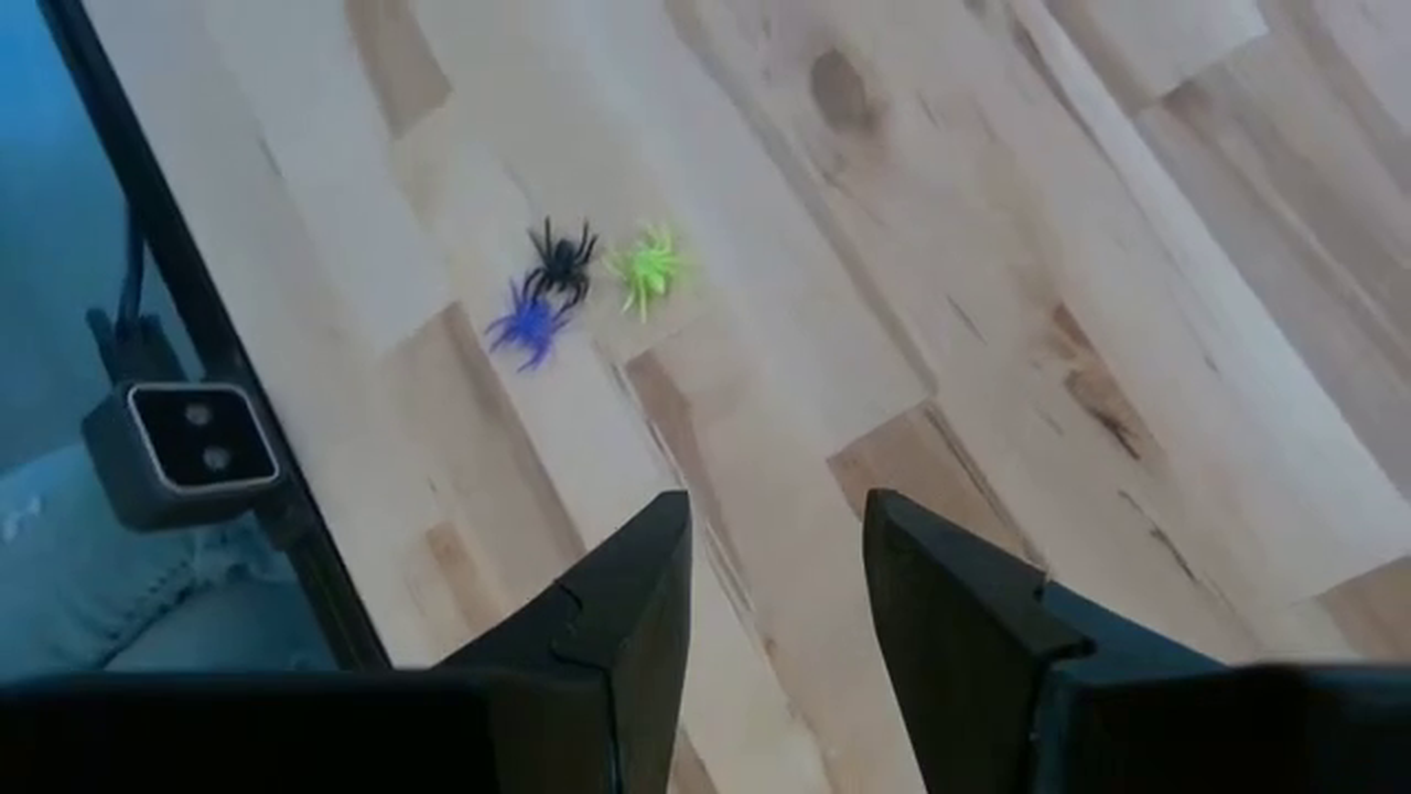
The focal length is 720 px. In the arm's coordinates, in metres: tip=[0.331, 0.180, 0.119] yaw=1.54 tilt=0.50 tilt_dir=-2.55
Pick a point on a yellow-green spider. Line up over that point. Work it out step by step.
Yellow-green spider: pixel (651, 270)
Spot straight below the gripper: (872, 470)
Gap right in the image ≈ -0.074 m
Gap up in the image ≈ 0.068 m
Image right, in the arm's axes = (cos(yaw), sin(yaw)) = (cos(1.54), sin(1.54)) = (0.031, 1.000)
Image up, in the arm's axes = (-sin(yaw), cos(yaw)) = (-1.000, 0.031)
Move = gap right × image right + gap up × image up = -0.074 × (0.031, 1.000) + 0.068 × (-1.000, 0.031) = (-0.070, -0.072) m
New position = tip + move = (0.331, 0.180) + (-0.070, -0.072) = (0.261, 0.108) m
Length of the move = √((-0.070)² + (-0.072)²) = 0.100 m
Lined up already (within 0.02 m)? 0.100 ≥ 0.02, so no
